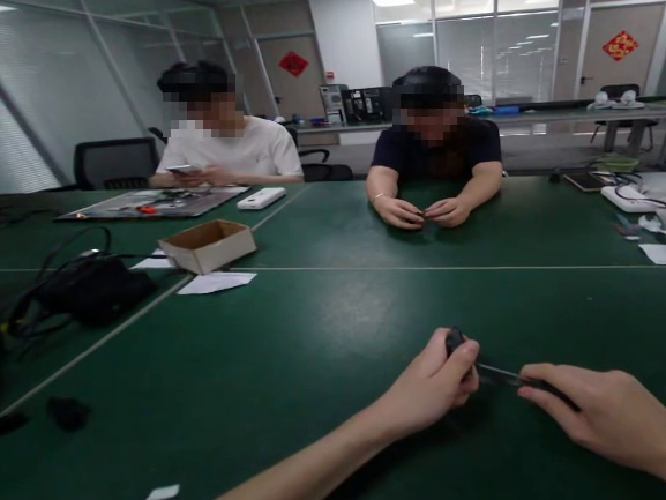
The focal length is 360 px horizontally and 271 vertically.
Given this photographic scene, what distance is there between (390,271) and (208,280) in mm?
318

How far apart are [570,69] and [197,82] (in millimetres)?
5042

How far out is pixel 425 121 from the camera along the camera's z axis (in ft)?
2.907

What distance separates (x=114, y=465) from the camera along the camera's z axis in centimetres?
41.4

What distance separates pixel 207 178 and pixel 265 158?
11.96 inches

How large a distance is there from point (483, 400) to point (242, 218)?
32.01 inches

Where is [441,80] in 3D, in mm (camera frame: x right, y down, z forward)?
(270, -576, 824)

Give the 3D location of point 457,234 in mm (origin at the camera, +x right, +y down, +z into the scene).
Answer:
(256, -40, 709)

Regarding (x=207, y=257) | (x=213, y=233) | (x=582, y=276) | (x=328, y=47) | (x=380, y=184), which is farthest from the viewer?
(x=328, y=47)

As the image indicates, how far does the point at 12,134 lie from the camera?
359.9cm

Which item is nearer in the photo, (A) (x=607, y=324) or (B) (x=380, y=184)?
(A) (x=607, y=324)

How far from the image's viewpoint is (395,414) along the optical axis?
12.20 inches

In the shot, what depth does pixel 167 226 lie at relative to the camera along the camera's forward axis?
1.016 meters

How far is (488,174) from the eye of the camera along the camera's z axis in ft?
2.850

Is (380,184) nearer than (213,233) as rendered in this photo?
No

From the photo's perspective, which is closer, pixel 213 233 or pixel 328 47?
pixel 213 233

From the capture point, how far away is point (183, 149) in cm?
150.3

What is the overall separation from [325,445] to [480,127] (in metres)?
1.004

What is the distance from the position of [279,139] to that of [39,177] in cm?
342.5

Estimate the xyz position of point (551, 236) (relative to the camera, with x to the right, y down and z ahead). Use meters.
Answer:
(0.427, -0.032, 0.632)

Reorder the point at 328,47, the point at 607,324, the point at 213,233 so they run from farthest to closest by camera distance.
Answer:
1. the point at 328,47
2. the point at 213,233
3. the point at 607,324

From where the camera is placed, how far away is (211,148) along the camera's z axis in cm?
147.7

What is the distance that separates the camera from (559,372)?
0.296m
